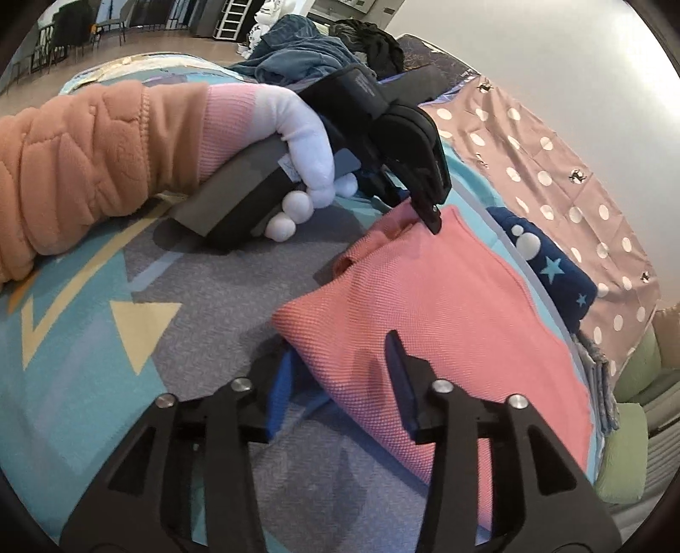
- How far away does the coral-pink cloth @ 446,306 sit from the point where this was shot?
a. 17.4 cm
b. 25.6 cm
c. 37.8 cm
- a
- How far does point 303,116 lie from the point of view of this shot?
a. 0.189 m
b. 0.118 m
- b
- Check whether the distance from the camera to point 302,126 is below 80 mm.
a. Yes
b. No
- b
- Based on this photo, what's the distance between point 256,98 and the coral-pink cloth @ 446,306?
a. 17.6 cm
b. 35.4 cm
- a
